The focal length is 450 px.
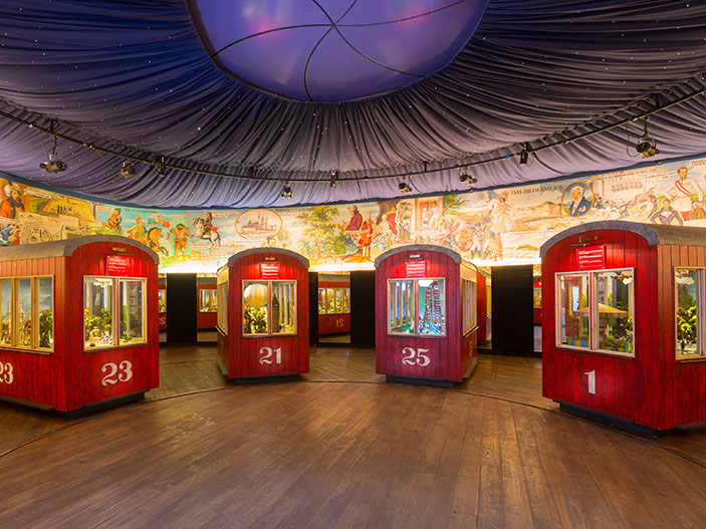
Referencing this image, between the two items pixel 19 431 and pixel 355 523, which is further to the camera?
pixel 19 431

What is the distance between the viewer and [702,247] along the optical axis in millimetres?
6523

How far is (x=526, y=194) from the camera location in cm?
1257

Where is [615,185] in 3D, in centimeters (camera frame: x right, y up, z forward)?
(628, 192, 1153)

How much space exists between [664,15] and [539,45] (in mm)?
1171

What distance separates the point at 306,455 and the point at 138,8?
5271 mm

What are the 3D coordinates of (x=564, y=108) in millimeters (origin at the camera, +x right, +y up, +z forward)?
(3361, 2500, 7552)

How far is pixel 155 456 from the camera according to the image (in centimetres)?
507

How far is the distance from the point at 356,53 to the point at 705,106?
5.88 meters

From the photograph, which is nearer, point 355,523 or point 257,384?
point 355,523

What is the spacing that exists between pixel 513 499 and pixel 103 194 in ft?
38.9

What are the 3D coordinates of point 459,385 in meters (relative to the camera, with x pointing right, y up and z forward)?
(2.07, -2.41, 9.13)

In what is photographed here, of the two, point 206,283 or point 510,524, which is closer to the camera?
point 510,524

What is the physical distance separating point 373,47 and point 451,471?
5183mm

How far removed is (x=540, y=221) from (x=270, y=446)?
386 inches

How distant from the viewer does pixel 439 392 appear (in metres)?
8.59

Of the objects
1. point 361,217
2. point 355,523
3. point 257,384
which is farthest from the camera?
point 361,217

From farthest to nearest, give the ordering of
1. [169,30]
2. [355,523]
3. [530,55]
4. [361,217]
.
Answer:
[361,217] > [530,55] > [169,30] > [355,523]

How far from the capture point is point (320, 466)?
4967mm

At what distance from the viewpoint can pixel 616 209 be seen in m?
11.5

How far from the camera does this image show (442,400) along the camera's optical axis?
8.06 meters

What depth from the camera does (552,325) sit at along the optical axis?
24.5ft

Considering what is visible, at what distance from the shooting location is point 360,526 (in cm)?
375
